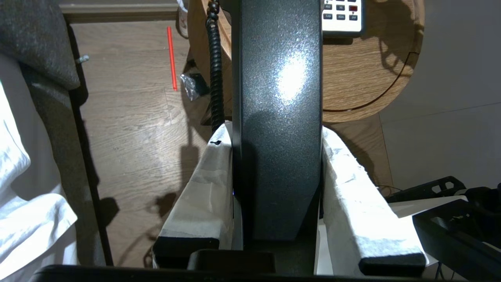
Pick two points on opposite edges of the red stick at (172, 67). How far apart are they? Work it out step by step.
Real size: about 23.7 cm
Opposite edges: (168, 26), (175, 91)
Size in the image = sqrt((175 - 168)^2 + (91 - 26)^2) = 65 px
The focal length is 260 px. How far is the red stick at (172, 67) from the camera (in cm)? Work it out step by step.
Distance = focal length * real size / size in the image = 260 * 23.7 / 65 = 94.8 cm
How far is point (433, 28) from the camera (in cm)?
84.3
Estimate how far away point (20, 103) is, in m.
0.417
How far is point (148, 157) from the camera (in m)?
0.848
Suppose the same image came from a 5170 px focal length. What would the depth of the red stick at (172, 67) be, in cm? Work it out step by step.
Distance = focal length * real size / size in the image = 5170 * 23.7 / 65 = 1885.1 cm
